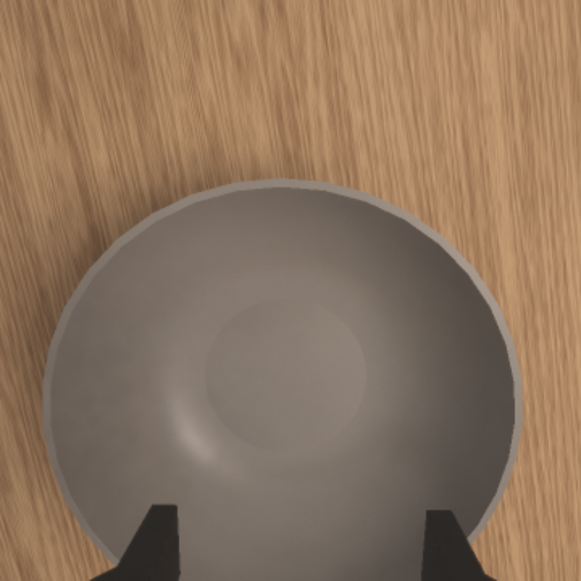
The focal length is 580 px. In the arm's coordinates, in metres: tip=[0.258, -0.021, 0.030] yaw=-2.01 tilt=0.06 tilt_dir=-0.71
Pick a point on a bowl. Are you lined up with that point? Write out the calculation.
Bowl: at (283, 386)
Spot straight below the gripper: (299, 379)
Offset right in the image ≈ -0.007 m
Offset up in the image ≈ -0.004 m
Image right, in the arm's axes = (cos(yaw), sin(yaw)) = (cos(-2.01), sin(-2.01)) = (-0.425, -0.905)
Image up, in the arm's axes = (-sin(yaw), cos(yaw)) = (0.905, -0.425)
Move = offset right × image right + offset up × image up = -0.007 × (-0.425, -0.905) + (-0.004) × (0.905, -0.425) = (-0.001, 0.008) m
Goal = tip + move = (0.258, -0.021) + (-0.001, 0.008) = (0.257, -0.013) m
Distance to move = √((-0.001)² + 0.008²) = 0.008 m
Lined up (within 0.02 m)? 0.008 < 0.02, so yes
